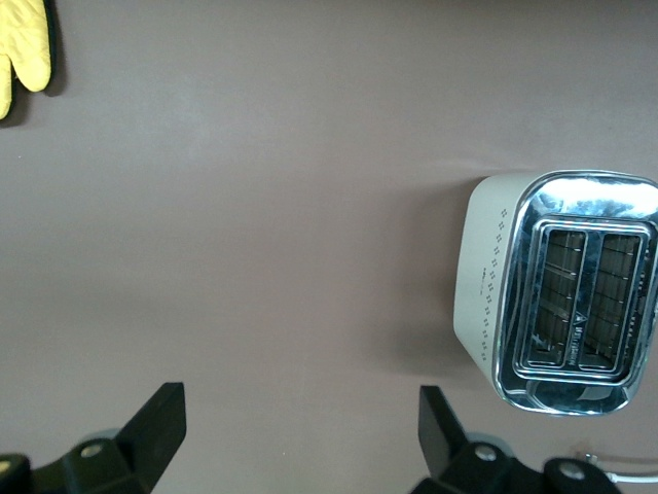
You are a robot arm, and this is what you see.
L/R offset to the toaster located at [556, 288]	252 mm right.
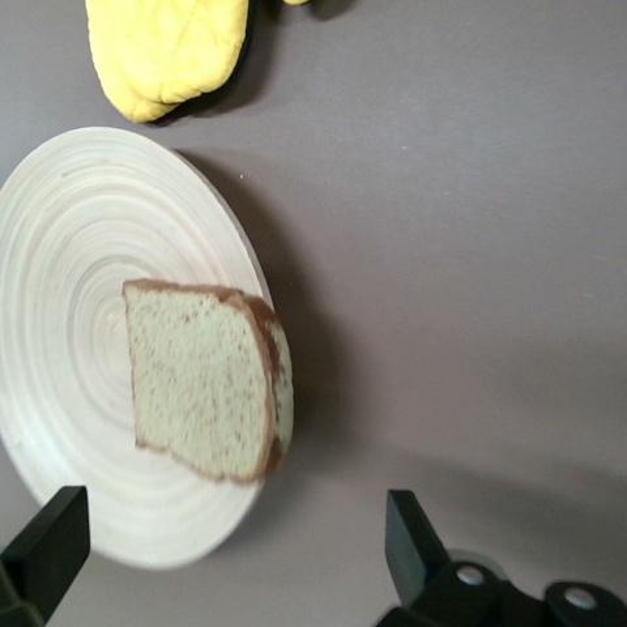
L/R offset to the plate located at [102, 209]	106 mm left.
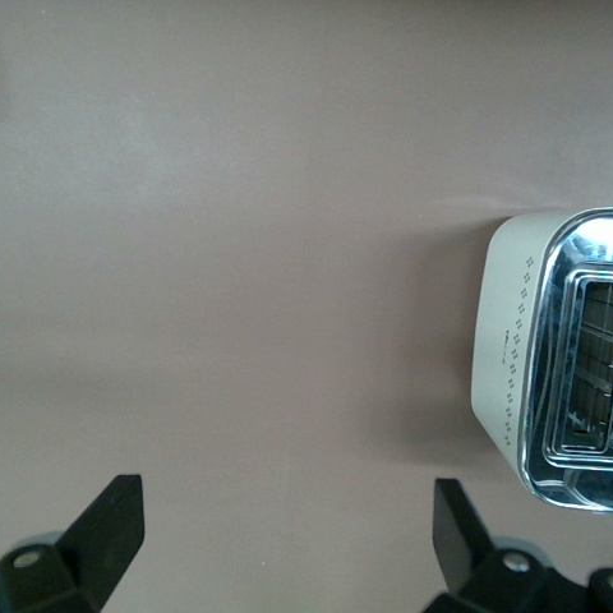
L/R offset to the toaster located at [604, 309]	246 mm right.
